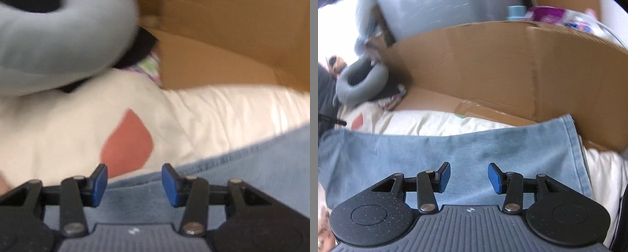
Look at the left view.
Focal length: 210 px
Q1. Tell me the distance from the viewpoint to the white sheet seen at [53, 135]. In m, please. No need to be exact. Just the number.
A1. 0.19

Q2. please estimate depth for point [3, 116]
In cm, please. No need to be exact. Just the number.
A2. 18

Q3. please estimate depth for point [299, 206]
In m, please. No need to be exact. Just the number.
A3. 0.24

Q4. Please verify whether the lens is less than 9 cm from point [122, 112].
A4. No

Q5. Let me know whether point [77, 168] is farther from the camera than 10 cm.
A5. Yes

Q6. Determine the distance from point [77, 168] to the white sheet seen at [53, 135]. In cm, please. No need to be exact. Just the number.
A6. 4

